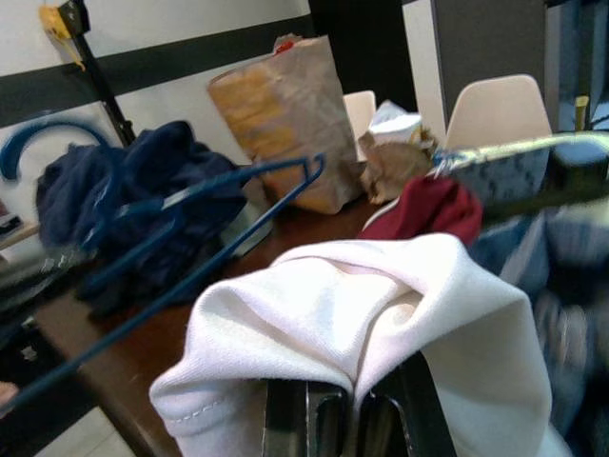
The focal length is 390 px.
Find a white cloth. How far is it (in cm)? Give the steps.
Location: (372, 320)
Edge pixels: (185, 345), (539, 345)
Span in pixels = 539 - 185 = 354 px
Physical span ~ 7.4 cm
Distance = focal length * physical span / span in pixels = 390 * 7.4 / 354 = 8.2 cm
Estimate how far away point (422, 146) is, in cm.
61.0
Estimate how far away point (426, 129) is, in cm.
62.3
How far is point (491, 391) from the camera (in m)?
0.087
